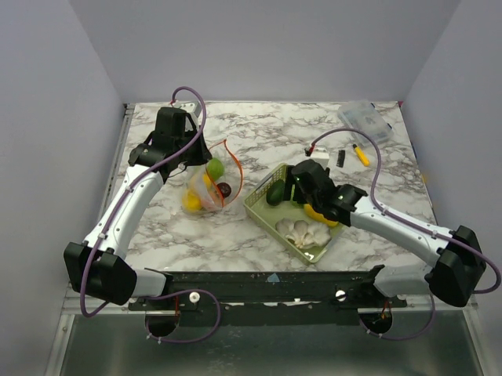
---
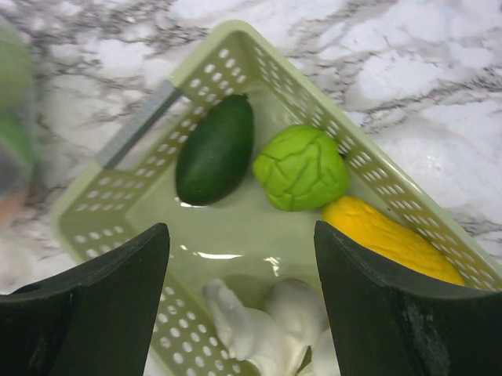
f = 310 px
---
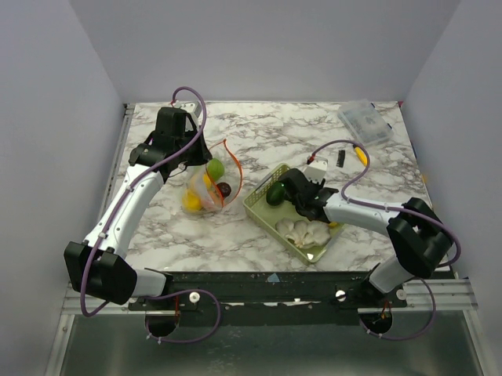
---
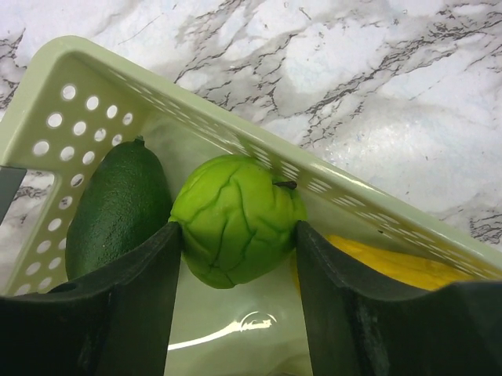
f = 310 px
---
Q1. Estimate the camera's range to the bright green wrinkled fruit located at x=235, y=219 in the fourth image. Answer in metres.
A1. 0.127

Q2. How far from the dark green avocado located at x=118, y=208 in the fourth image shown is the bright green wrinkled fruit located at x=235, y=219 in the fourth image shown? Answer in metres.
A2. 0.068

